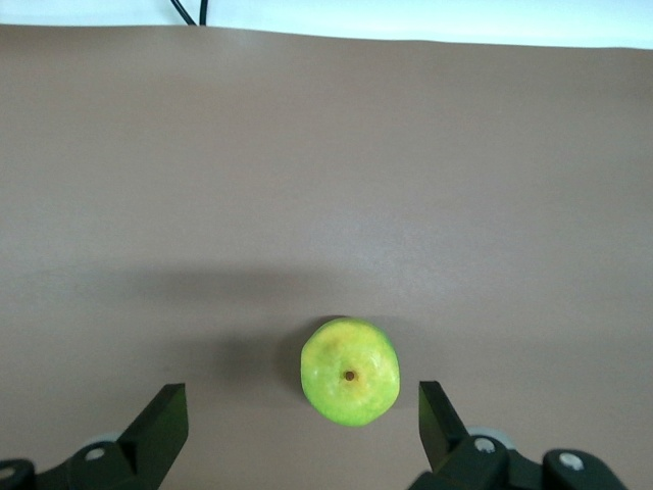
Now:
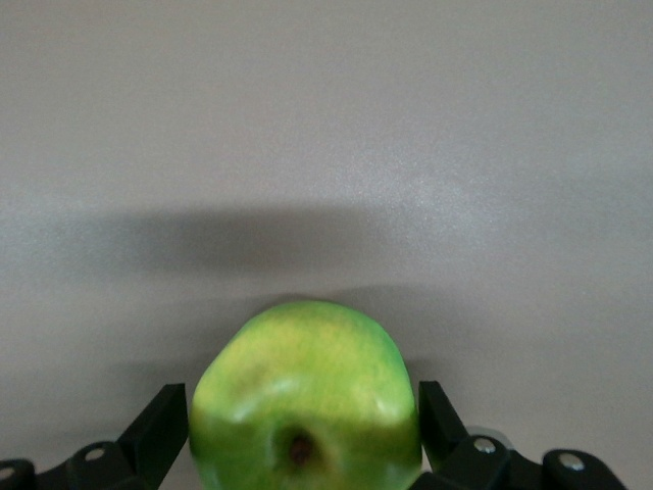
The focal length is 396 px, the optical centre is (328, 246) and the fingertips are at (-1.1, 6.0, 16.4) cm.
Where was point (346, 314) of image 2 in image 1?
[371, 323]
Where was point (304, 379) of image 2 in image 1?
[354, 345]
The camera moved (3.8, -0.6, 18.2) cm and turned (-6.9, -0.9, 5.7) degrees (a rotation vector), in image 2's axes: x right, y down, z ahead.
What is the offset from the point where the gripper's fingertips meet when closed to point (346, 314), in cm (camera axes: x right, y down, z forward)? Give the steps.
In image 1: (371, 323)
Lens distortion: small
Without the rotation = (371, 323) rotated by (6.9, 0.9, -5.7) degrees = (382, 270)
Disparity in y = 270 - 314 = -44 px
Pixels from centre = 270 - 246 = 24 px
Depth = (focal length · move down - pixels from centre · move ahead) / disparity = (396 · (-0.6) - 24 · 18.2) / (-44) = (-237.6 - 436.8) / (-44) = -674.4 / (-44) = 15.3 cm
Right of the camera = (x - centre x) · depth / focal length = (346 - 328) · 15.3 / 396 = 0.7 cm
Down from the camera = (y - centre y) · depth / focal length = (314 - 246) · 15.3 / 396 = 2.6 cm
Offset = (right, down, depth) - fingertips = (0.7, 2.6, 15.3) - (-1.1, 6.0, 16.4) = (1.8, -3.4, -1.1) cm
Would the fingertips close on that exact spot? no
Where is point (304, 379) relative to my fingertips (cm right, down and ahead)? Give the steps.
In image 1: (354, 345)
Lens distortion: small
Without the rotation = (354, 345) rotated by (6.9, 0.9, -5.7) degrees = (367, 292)
Disparity in y = 292 - 379 = -87 px
Pixels from centre = 292 - 246 = 46 px
Depth = (focal length · move down - pixels from centre · move ahead) / disparity = (396 · (-0.6) - 46 · 18.2) / (-87) = (-237.6 - 837.2) / (-87) = -1074.8 / (-87) = 12.4 cm
Right of the camera = (x - centre x) · depth / focal length = (304 - 328) · 12.4 / 396 = -0.8 cm
Down from the camera = (y - centre y) · depth / focal length = (379 - 246) · 12.4 / 396 = 4.2 cm
Offset = (right, down, depth) - fingertips = (-0.8, 4.2, 12.4) - (-1.1, 6.0, 16.4) = (0.3, -1.8, -4.0) cm
Would the fingertips close on that exact spot? no
